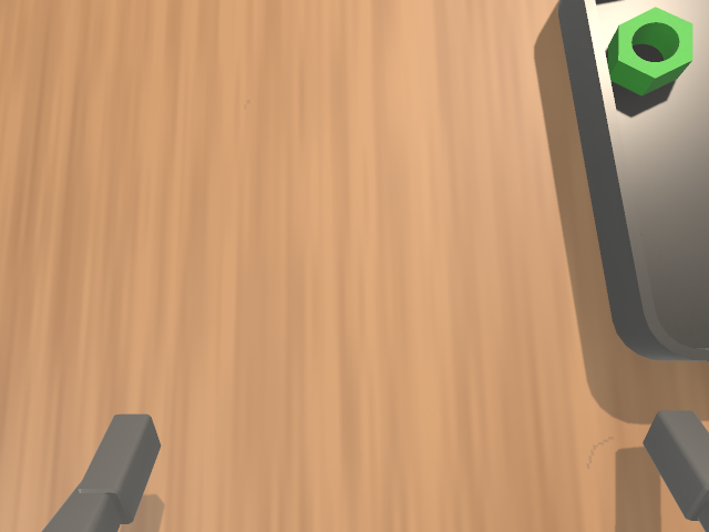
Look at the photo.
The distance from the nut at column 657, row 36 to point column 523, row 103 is 3.4 centimeters.
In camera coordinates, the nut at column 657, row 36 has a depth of 12.4 centimeters.
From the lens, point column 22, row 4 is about 17.0 centimeters away.
